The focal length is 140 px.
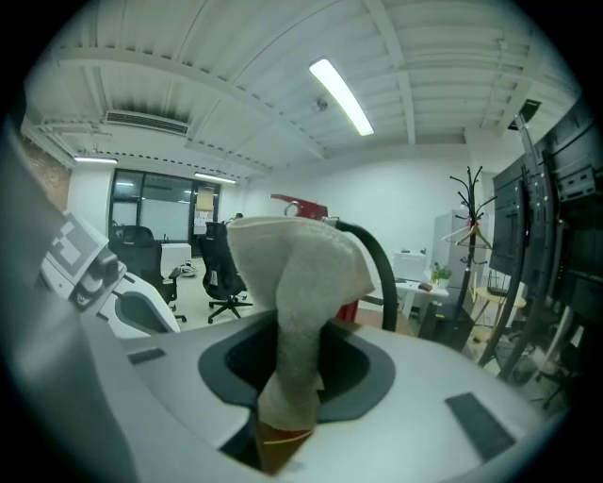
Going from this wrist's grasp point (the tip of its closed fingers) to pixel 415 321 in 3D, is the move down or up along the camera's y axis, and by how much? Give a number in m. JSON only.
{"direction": "down", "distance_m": 1.122}

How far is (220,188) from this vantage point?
408.6 centimetres

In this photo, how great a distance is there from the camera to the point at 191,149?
2281 millimetres

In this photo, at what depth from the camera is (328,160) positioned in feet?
8.997

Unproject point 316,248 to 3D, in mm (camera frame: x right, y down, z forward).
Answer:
(9, 5, 80)

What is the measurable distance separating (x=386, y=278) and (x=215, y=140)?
3.581 metres

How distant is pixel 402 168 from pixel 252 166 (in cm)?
343.3

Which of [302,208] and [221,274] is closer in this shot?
[302,208]

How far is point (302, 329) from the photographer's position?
2.82 inches

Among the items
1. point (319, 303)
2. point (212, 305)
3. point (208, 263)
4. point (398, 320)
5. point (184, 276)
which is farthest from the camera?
point (184, 276)

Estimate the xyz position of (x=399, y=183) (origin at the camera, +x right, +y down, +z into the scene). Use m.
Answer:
(1.593, -0.890, 1.917)

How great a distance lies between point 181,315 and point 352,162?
11.593 feet

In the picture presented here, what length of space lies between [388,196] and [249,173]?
3.875 metres

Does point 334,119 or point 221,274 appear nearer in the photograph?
point 221,274

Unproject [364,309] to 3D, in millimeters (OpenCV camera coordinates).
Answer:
(369, 406, 731)

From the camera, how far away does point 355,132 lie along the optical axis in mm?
2028

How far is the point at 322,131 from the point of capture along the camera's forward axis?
214.5 centimetres

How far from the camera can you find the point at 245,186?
449.5 cm

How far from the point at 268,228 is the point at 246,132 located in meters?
3.072

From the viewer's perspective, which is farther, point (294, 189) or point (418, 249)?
point (294, 189)

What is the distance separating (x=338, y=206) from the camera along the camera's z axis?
261.0cm

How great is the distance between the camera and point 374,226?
7.234ft

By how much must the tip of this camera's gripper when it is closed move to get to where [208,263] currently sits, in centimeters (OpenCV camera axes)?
(-97.6, 21.0, 126.4)

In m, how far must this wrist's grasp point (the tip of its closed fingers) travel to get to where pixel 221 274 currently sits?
1.579

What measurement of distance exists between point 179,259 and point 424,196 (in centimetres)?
506.3

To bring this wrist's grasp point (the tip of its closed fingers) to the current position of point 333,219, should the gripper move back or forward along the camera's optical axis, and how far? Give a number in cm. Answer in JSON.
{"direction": "forward", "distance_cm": 5.0}

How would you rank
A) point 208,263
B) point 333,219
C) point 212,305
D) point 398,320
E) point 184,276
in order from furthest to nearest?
point 184,276
point 212,305
point 208,263
point 398,320
point 333,219
